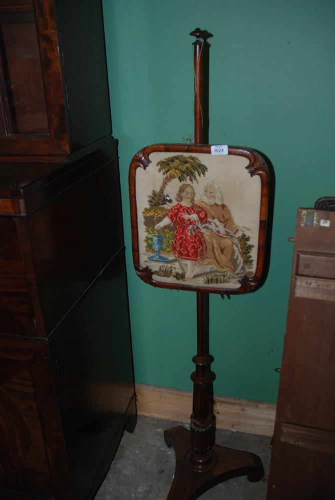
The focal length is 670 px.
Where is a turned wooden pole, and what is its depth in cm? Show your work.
Position in the image: (200, 361)
Endpoints: (197, 28), (203, 469)
Apparent size = √((203 − 197)² + (469 − 28)²) = 441 px
Actual size ≈ 144.3 cm
Depth = focal length × actual size ÷ apparent size = 670 × 144.3 ÷ 441 = 219.2 cm
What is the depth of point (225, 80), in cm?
198.7
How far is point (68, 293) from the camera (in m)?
1.843
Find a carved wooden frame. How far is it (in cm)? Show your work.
Position in the image: (216, 162)
Endpoints: (184, 144), (222, 294)
Apparent size = √((222 − 184)² + (294 − 144)²) = 155 px
Actual size ≈ 43.0 cm
Depth = focal length × actual size ÷ apparent size = 670 × 43.0 ÷ 155 = 185.9 cm
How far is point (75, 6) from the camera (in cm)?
179.6
